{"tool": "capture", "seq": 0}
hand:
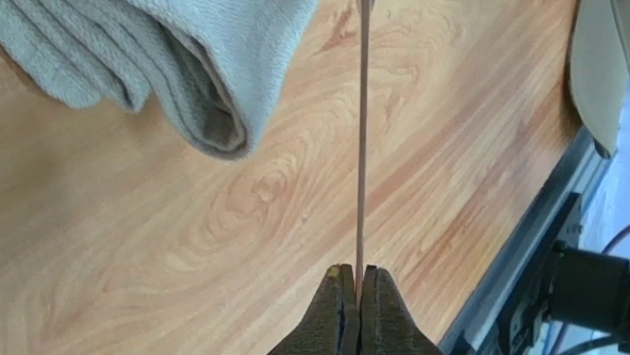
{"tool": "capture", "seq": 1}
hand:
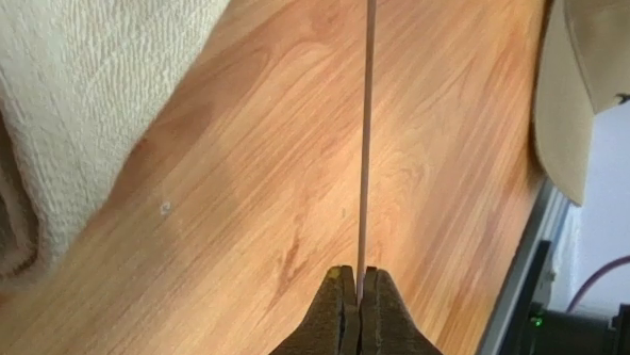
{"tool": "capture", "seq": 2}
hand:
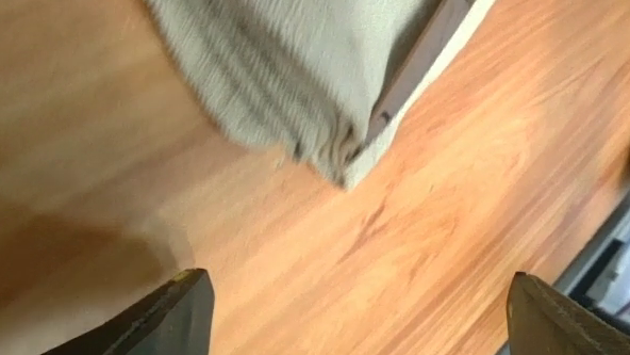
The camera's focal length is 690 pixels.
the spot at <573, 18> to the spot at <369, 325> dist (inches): 5.9
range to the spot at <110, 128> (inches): 4.9
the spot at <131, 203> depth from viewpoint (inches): 5.3
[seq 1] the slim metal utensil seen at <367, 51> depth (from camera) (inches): 8.3
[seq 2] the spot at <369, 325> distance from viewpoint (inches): 9.9
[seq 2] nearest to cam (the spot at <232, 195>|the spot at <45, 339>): spot at <45, 339>
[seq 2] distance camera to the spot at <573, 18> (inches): 11.0
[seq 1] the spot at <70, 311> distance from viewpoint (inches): 5.1
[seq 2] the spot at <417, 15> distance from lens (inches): 5.9
